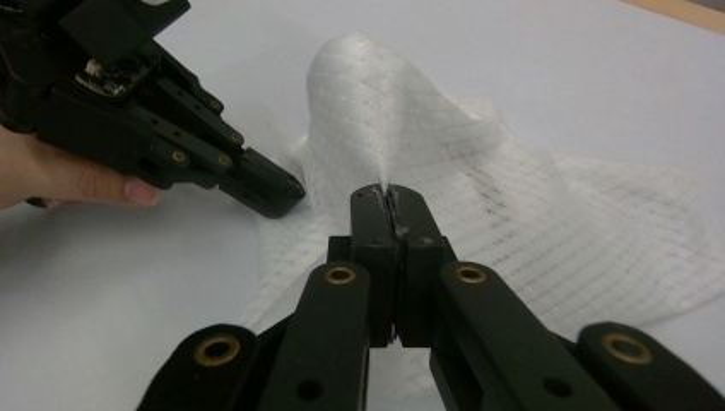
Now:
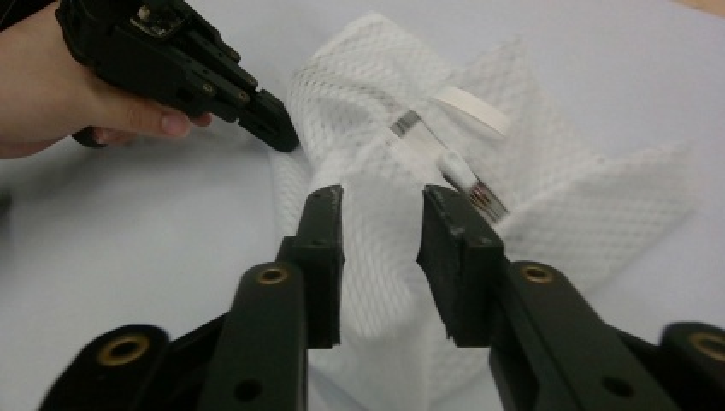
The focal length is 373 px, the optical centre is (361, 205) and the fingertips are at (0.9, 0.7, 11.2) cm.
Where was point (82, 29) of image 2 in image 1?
[9, 92]
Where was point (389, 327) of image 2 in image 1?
out of view
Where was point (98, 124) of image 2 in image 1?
[42, 194]
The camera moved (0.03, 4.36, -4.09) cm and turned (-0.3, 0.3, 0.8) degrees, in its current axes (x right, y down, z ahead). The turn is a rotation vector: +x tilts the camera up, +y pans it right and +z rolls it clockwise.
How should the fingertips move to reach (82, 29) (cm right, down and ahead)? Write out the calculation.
In image 1: (9, 92)
Lens distortion: small
Without the rotation = (9, 92) rotated by (0.3, -0.3, -0.8) degrees = (3, 94)
Shift in x = 3 - 82 = -79 px
Pixels from centre = 3 - 361 = -358 px
Depth = (focal length * move right - pixels from centre * move ahead) / shift = (373 * 0.03 - (-358) * (-4.09)) / (-79) = (11.19 - 1464.22) / (-79) = -1453.03 / (-79) = 18.4 cm
Right of the camera = (x - centre x) * depth / focal length = (82 - 361) * 18.4 / 373 = -13.8 cm
Down from the camera = (y - centre y) * depth / focal length = (29 - 205) * 18.4 / 373 = -8.7 cm
Offset = (right, down, depth) - fingertips = (-13.8, -8.7, 18.4) - (0.9, 0.7, 11.2) = (-14.7, -9.4, 7.2) cm
Between the fingers? no
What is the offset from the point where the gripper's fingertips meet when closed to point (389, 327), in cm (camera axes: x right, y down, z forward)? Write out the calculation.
In image 1: out of view, so can't triangulate
Estimated depth ≈ 17.8 cm
Right of the camera = (x - centre x) * depth / focal length = (389 - 361) * 17.8 / 373 = 1.3 cm
Down from the camera = (y - centre y) * depth / focal length = (327 - 205) * 17.8 / 373 = 5.8 cm
Offset = (right, down, depth) - fingertips = (1.3, 5.8, 17.8) - (0.9, 0.7, 11.2) = (0.4, 5.1, 6.6) cm
Between the fingers? no
